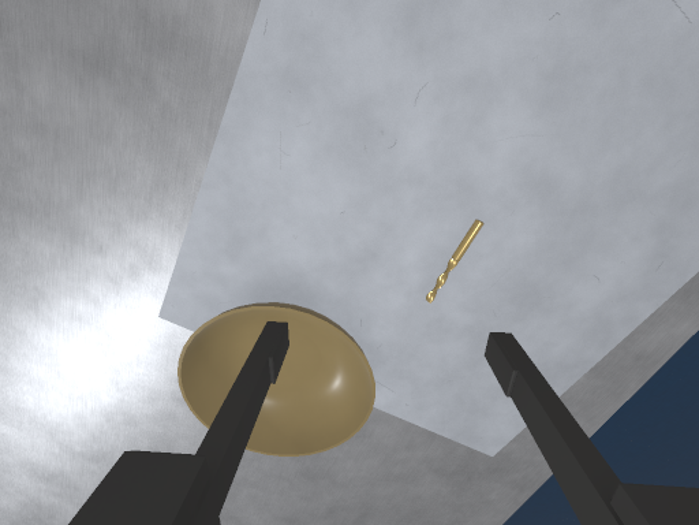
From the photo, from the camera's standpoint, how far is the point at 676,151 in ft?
0.760

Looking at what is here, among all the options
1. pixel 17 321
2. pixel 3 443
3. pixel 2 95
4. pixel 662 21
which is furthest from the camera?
pixel 3 443

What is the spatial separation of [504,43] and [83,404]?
0.542 metres

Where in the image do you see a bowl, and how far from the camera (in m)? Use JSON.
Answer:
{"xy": [305, 388], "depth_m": 0.333}

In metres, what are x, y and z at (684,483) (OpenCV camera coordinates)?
(1.626, 1.070, 1.495)

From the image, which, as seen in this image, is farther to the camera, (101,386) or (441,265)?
(101,386)

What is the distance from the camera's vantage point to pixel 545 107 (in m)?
0.223

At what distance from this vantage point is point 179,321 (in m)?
0.308

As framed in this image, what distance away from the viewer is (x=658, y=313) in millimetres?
289

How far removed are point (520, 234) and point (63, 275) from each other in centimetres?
41.9

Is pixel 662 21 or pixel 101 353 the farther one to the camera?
pixel 101 353

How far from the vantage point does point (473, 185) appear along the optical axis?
24.6 centimetres

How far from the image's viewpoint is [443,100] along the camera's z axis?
22.3 centimetres

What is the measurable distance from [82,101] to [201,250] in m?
0.137

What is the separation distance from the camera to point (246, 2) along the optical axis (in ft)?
0.672

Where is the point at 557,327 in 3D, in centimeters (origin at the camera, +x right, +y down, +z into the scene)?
(20.1, 6.3, 29.7)

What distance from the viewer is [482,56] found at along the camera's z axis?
8.34 inches

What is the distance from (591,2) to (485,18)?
0.219 ft
